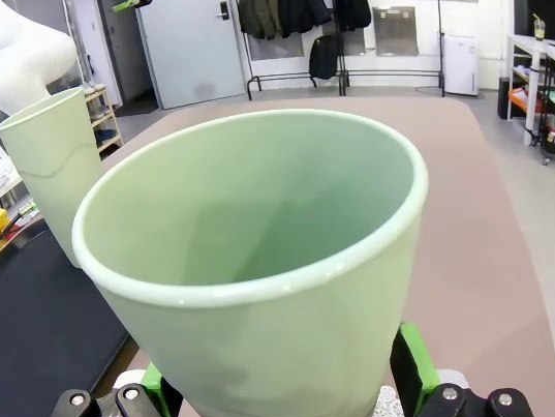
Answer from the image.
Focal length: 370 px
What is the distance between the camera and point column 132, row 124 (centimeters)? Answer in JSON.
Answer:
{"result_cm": 388.9}
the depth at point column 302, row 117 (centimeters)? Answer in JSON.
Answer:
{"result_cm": 11.4}
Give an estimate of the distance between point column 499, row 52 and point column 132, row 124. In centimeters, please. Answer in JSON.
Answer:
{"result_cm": 395.0}
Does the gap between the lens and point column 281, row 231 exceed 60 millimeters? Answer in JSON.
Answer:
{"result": true}
